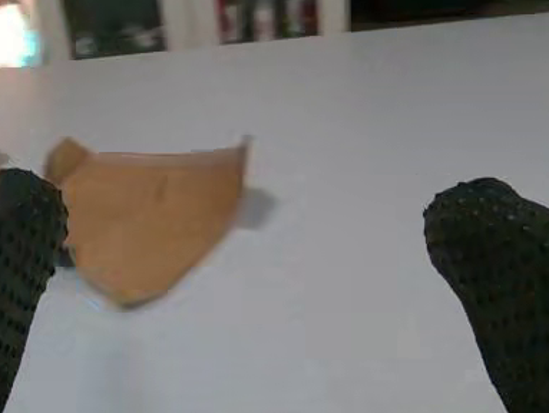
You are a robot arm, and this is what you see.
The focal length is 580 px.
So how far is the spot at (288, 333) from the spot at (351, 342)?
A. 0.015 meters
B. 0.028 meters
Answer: B.
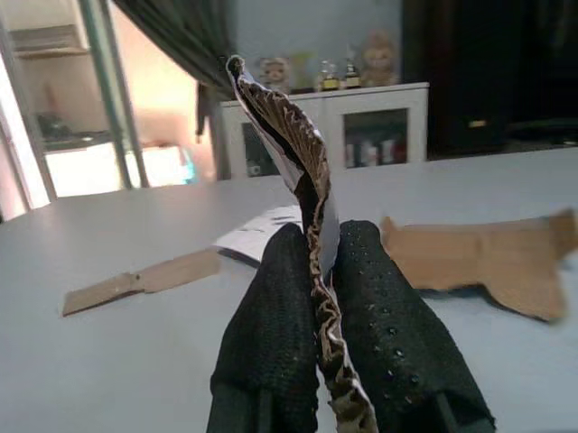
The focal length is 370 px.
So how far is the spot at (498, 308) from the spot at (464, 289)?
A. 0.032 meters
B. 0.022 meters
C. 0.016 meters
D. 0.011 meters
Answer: A.
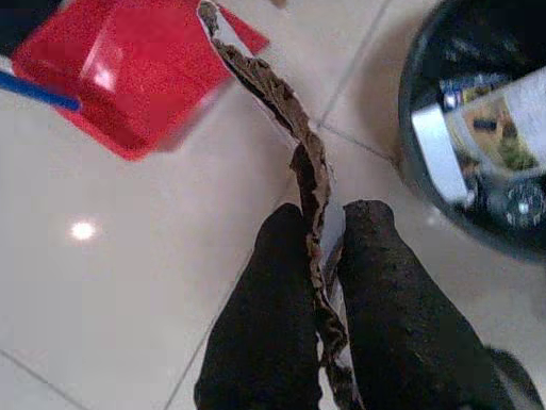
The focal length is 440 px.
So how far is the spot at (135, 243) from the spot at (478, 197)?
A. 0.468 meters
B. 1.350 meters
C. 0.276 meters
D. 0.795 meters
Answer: A.
